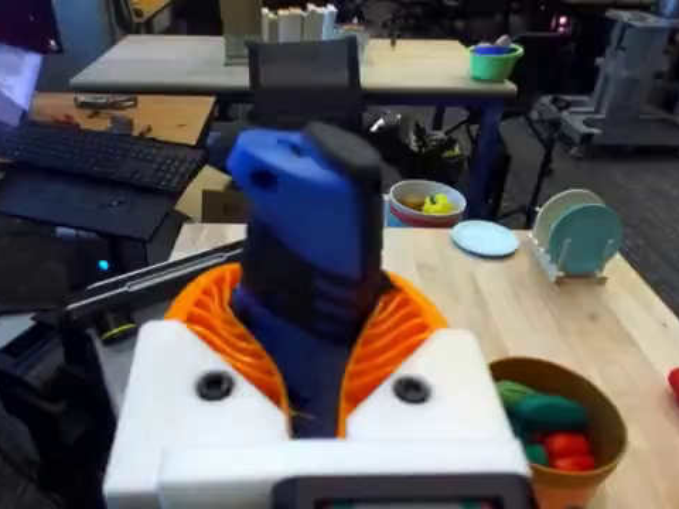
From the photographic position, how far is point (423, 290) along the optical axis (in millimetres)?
807

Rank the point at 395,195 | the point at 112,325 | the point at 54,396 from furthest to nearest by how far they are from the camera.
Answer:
the point at 395,195, the point at 54,396, the point at 112,325

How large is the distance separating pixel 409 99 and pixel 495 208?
2.470 feet

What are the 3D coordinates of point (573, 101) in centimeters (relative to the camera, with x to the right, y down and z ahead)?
(181.1, -119.6, 412.5)

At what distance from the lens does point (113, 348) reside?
0.285m

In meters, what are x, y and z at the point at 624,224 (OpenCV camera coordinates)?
(1.577, -0.171, 2.977)

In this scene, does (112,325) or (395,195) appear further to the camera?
(395,195)

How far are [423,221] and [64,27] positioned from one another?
2.663 m

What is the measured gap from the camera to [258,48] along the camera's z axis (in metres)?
1.986

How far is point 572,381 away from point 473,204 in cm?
193.0

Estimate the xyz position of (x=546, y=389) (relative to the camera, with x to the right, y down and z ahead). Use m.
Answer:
(0.217, 0.142, 0.561)

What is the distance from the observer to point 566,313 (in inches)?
30.79

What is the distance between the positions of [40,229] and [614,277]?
102.06 inches

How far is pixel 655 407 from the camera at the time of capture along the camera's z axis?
641 mm

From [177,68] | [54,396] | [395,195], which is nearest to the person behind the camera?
[54,396]

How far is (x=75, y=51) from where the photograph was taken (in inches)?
109.09

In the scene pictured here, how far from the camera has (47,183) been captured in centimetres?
103.0

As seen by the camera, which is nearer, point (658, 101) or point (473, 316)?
point (473, 316)

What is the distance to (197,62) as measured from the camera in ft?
7.827

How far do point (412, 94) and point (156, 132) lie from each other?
3.711ft

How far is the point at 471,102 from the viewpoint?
7.430ft

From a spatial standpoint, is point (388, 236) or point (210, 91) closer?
point (388, 236)

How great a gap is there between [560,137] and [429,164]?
190.6 centimetres
